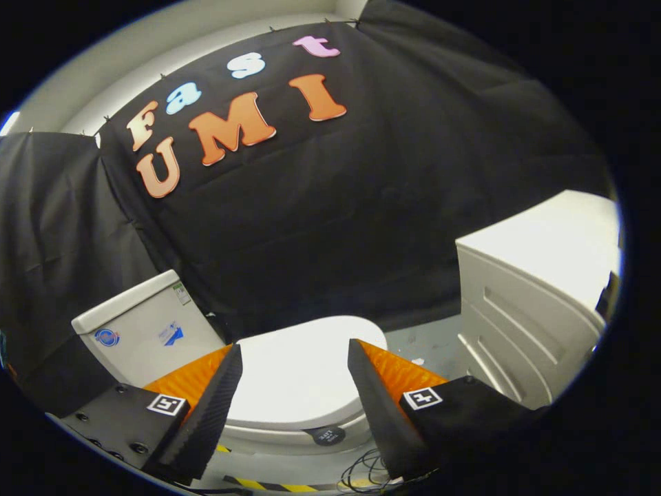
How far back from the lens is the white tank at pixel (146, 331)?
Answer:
33.3 centimetres or so.
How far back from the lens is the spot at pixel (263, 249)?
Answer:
103.1 centimetres or so.
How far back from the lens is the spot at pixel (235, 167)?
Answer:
91.6 centimetres or so.
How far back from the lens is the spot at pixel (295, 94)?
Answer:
80.1 centimetres or so.
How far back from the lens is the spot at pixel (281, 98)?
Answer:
80.9 centimetres or so.
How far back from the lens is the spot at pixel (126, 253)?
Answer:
90.0 centimetres or so.
